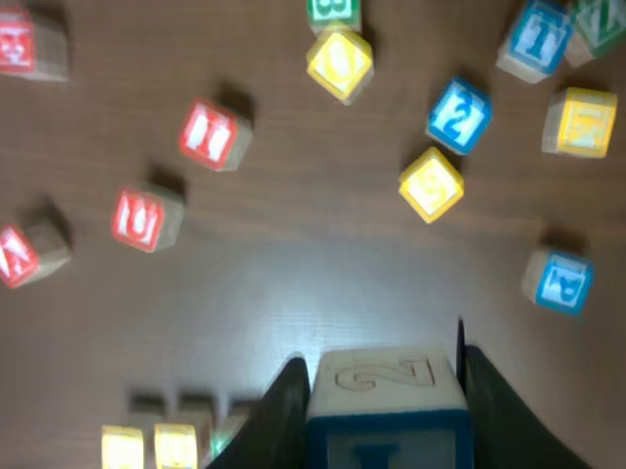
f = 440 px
What width must the gripper clear to close on the yellow-faced cube at (431, 179)? 1.4 inches.
What's the z-distance of the yellow-topped cube at (341, 52) from the camera? 10.1 inches.
Which is nearer to us in this shot, the yellow-faced cube at (431, 179) or the block at (389, 420)? The block.
